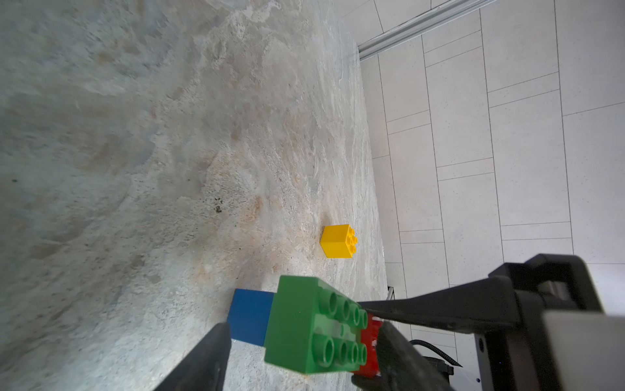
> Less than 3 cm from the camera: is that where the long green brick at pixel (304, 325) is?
no
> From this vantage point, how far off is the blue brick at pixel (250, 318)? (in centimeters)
14.6 cm
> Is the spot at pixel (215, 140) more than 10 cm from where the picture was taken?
yes
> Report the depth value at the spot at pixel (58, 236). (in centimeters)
8.9 cm
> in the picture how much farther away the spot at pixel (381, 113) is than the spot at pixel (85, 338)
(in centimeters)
59.3 cm
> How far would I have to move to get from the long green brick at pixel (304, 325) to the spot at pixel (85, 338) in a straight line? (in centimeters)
9.5 cm
